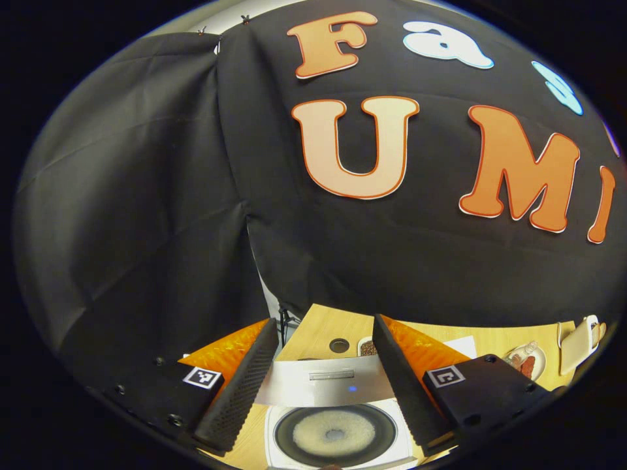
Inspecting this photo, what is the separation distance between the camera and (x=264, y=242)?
85.9cm

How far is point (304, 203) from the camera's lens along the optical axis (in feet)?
2.261

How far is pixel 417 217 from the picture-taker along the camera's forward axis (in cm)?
47.0

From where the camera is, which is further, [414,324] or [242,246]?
[242,246]

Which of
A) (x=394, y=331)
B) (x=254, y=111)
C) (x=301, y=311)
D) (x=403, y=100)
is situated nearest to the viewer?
(x=394, y=331)

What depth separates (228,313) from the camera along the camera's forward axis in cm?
76.0

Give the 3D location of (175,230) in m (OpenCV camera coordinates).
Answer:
(-0.417, -0.019, 0.531)

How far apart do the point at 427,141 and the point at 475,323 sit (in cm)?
66.6

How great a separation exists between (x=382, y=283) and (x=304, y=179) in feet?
1.483

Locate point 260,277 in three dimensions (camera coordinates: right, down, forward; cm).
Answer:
(-26.3, 24.0, 99.7)

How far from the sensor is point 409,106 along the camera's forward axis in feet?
1.105

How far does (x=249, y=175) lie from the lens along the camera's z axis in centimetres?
70.2

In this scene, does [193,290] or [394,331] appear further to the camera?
[193,290]

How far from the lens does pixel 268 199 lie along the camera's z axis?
73.6 cm

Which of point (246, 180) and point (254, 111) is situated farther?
point (246, 180)

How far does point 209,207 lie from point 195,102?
43.6 cm

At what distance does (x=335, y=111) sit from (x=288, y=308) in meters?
1.029

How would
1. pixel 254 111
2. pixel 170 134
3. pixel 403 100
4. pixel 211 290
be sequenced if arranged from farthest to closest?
pixel 211 290 > pixel 254 111 > pixel 170 134 > pixel 403 100

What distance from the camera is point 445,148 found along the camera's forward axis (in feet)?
1.141

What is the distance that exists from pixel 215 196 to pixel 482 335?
3.364 ft

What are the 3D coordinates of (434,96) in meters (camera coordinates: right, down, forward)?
(0.251, -0.340, 0.295)

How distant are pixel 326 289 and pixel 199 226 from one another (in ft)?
1.812

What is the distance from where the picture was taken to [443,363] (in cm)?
6.9
